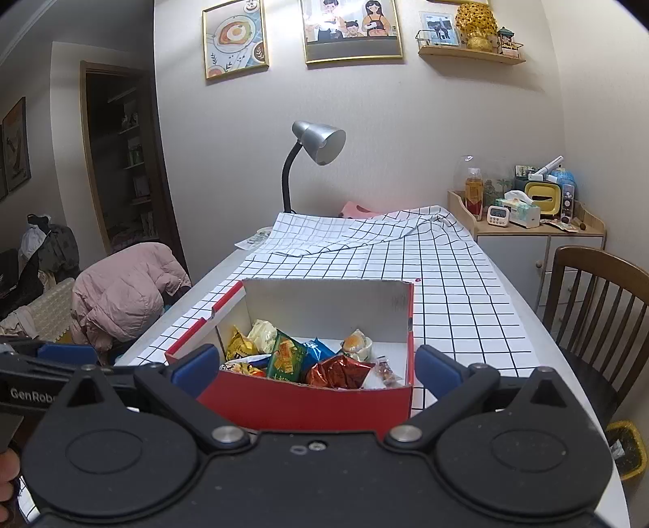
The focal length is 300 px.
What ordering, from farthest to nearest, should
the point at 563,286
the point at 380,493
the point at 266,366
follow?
1. the point at 563,286
2. the point at 266,366
3. the point at 380,493

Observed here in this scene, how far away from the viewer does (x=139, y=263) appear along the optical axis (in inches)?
42.96

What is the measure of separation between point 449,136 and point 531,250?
0.542 m

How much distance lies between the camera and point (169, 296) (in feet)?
3.844

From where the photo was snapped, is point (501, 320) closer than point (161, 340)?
Yes

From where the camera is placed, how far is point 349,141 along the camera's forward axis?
1.111m

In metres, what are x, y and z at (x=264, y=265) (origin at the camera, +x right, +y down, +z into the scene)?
(-0.154, -0.030, 0.841)

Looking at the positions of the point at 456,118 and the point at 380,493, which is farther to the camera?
the point at 456,118

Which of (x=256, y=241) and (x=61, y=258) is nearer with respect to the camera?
(x=256, y=241)

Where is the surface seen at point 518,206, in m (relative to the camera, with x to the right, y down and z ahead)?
(0.671, -0.232, 0.838)

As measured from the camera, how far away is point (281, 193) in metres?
1.237

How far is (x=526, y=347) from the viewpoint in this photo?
1.287 ft

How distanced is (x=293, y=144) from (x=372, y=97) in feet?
1.232

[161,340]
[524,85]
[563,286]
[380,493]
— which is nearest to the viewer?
[380,493]

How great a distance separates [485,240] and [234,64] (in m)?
1.185

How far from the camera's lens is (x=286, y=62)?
1001mm

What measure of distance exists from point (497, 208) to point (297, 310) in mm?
786

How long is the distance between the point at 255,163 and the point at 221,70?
460 millimetres

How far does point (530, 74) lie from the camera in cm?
82.4

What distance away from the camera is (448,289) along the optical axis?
60.0 cm

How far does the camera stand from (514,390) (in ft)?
0.239

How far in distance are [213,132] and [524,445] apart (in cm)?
140.1

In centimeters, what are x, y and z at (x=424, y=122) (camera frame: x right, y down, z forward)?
(41.0, -60.1, 102.3)
